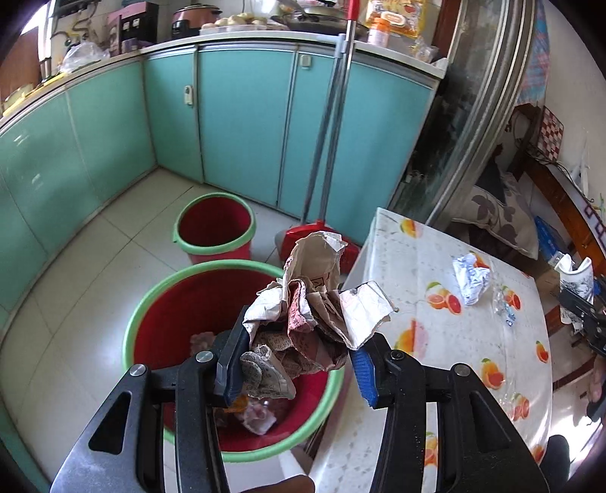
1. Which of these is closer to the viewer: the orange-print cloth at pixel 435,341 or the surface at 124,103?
The orange-print cloth at pixel 435,341
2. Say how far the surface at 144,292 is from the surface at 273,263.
50.9 cm
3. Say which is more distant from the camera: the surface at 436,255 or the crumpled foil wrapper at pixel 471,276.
The surface at 436,255
